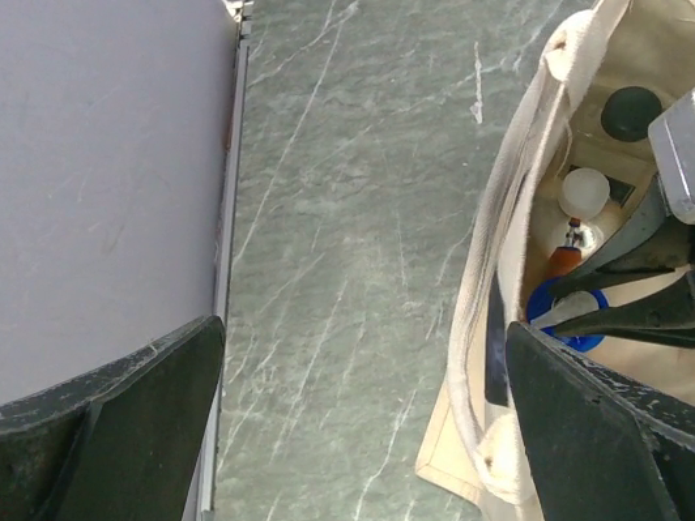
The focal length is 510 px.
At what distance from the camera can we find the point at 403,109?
0.57 m

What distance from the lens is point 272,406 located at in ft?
1.70

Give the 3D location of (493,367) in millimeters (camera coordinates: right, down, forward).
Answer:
(65, 48, 225)

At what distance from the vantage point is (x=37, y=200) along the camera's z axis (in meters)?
0.37

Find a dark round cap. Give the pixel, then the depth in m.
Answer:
[634,112], 0.329 m

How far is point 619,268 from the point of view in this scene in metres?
0.27

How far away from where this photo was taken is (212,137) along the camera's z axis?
62.0 centimetres

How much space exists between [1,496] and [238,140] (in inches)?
23.26

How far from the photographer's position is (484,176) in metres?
0.53

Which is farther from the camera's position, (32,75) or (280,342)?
(280,342)

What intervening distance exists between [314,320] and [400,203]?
6.04 inches

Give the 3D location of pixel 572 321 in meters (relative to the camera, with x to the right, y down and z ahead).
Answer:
(0.130, 0.035, 0.290)

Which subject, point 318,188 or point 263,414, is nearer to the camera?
point 263,414

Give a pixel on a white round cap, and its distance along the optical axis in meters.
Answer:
(587, 188), 0.333 meters

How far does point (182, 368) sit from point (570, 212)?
29.8cm

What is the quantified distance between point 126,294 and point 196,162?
19.2 cm

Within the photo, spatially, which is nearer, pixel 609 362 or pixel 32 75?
pixel 32 75

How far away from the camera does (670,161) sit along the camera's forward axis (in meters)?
0.17

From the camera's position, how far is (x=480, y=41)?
57.4 centimetres
